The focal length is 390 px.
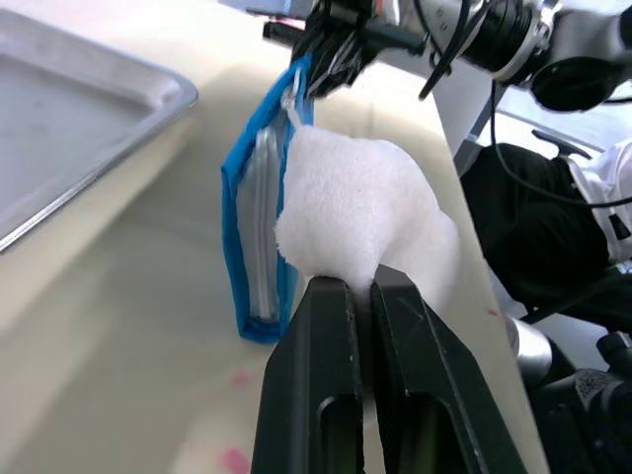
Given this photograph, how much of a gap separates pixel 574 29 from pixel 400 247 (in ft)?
1.087

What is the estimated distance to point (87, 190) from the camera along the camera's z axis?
20.8 cm

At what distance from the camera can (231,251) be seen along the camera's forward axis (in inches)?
5.71

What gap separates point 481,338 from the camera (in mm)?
210

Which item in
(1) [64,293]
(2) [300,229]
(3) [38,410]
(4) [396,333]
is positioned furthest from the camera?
(1) [64,293]

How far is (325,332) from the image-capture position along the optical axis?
0.211 ft

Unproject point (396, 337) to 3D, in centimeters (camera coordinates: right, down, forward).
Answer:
(1.3, 1.7, 6.4)

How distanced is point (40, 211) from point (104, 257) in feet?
0.127

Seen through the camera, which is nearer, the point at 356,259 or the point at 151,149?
the point at 356,259

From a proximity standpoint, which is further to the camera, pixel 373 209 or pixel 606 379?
pixel 606 379

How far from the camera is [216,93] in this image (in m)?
0.359

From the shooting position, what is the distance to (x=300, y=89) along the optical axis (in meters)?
0.190

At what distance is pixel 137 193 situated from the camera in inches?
8.56

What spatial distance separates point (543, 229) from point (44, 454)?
0.988 metres

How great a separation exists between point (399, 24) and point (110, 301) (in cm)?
24.4

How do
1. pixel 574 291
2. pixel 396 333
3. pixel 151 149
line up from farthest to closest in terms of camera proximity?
pixel 574 291
pixel 151 149
pixel 396 333

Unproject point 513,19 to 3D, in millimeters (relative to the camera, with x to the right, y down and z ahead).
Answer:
(159, -176, 311)

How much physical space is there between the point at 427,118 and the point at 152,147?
36.0cm

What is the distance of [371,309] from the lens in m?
0.076

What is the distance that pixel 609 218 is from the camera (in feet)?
2.889

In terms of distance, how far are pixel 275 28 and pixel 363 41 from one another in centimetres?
7.0

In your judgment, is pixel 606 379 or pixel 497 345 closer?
pixel 497 345

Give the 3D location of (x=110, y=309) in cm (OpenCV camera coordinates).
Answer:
(-8.4, 3.0, 15.7)
